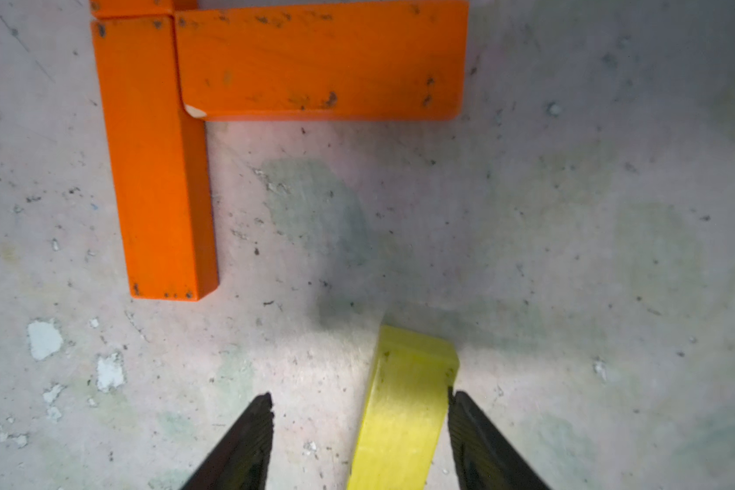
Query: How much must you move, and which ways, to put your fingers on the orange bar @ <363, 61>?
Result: Move 0.2 cm right, 9.3 cm up and 4.1 cm forward.
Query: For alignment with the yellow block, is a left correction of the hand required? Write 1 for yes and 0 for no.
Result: 0
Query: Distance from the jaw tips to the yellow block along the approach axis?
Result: Around 1.2 cm to go.
